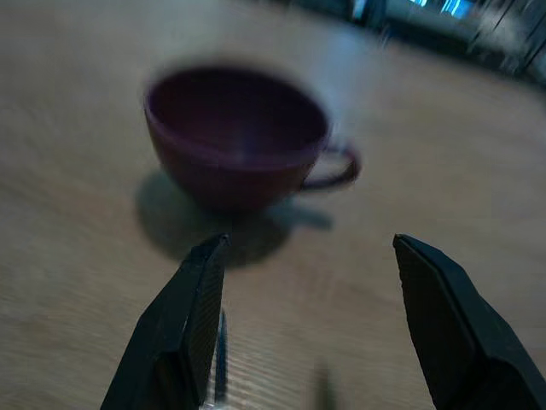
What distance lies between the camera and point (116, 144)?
0.231 m

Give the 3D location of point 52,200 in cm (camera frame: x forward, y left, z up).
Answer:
(19.0, 12.0, 0.1)

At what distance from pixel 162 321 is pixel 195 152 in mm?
94

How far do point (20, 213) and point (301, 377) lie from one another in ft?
0.532

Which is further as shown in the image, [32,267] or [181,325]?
[32,267]

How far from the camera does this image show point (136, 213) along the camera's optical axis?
19.6cm

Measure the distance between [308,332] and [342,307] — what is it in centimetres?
2.5

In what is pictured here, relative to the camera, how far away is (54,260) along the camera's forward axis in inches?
6.53

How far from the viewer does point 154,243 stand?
0.185 metres

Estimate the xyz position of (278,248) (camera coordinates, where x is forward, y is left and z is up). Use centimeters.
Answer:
(20.1, -0.3, -2.7)

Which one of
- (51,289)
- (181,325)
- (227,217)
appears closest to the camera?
(181,325)

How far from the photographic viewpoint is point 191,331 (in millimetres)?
67

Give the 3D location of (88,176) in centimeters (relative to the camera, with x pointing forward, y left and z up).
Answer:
(20.7, 11.0, 1.5)

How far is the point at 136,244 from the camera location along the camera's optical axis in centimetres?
18.2

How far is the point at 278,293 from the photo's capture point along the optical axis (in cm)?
18.0

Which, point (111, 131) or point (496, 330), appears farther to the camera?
point (111, 131)

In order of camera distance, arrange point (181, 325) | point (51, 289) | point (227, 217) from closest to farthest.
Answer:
point (181, 325)
point (51, 289)
point (227, 217)

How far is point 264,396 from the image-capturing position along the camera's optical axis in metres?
0.145

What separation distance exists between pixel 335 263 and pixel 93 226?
0.134 metres

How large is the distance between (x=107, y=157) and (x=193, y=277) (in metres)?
0.175

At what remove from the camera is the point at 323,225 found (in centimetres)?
22.2

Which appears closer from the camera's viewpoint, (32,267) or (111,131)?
(32,267)
